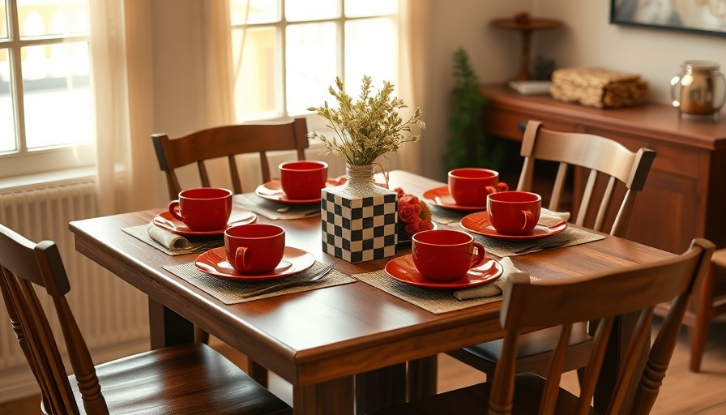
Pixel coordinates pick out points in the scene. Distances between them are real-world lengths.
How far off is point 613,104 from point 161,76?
1.76 meters

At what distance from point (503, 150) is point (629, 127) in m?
0.74

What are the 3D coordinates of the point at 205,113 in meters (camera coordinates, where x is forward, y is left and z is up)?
(3.35, 0.57, 0.34)

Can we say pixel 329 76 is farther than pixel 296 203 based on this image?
Yes

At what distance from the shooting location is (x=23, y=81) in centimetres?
308

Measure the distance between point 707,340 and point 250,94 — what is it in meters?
1.98

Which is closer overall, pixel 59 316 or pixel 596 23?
pixel 59 316

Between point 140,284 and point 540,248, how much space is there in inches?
33.9

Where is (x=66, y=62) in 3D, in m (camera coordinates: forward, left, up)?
(3.12, 1.00, 0.49)

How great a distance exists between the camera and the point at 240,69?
3.46 meters

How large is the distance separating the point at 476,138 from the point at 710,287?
122 centimetres

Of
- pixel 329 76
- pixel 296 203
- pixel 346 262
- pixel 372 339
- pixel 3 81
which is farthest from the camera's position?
pixel 329 76

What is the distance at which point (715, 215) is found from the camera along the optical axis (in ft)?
10.6

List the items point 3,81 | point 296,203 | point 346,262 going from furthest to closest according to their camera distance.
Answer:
point 3,81 → point 296,203 → point 346,262

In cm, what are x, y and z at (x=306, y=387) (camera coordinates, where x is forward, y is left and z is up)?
(161, 10, -31)

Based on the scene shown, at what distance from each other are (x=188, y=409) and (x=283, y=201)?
0.63m

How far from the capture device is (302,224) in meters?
2.24

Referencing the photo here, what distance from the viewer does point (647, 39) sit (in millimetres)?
3824

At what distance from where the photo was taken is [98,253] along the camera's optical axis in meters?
2.11

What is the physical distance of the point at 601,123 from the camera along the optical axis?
351 centimetres

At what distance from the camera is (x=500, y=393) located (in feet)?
4.78

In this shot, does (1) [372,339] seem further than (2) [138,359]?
No

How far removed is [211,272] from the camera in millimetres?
1790
